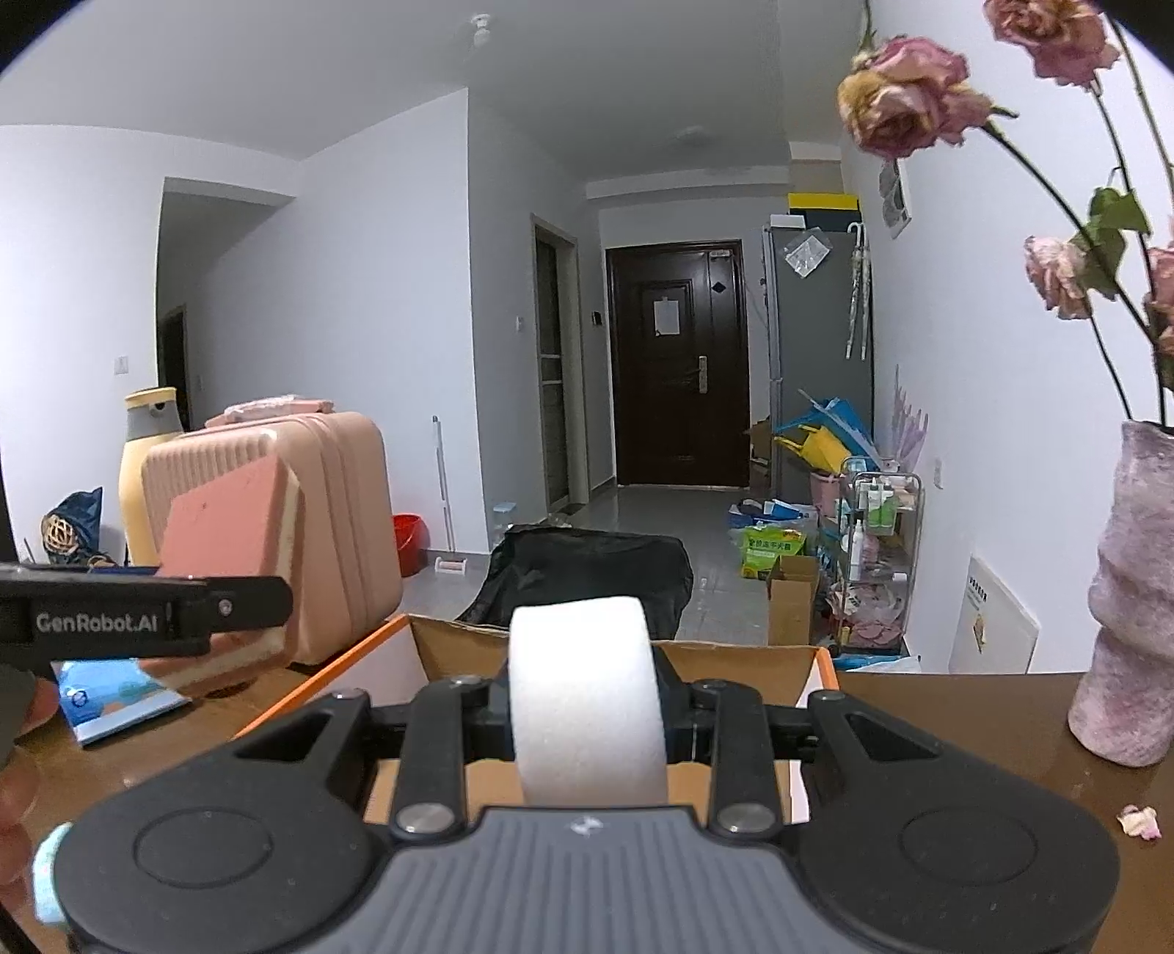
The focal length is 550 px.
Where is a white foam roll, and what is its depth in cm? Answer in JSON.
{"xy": [579, 652], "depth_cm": 9.9}
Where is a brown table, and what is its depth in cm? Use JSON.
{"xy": [954, 720], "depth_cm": 33.8}
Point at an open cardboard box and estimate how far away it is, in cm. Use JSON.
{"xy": [734, 660], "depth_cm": 36.4}
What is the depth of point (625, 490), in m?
4.759
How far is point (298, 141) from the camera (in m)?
2.398
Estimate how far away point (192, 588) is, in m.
0.120
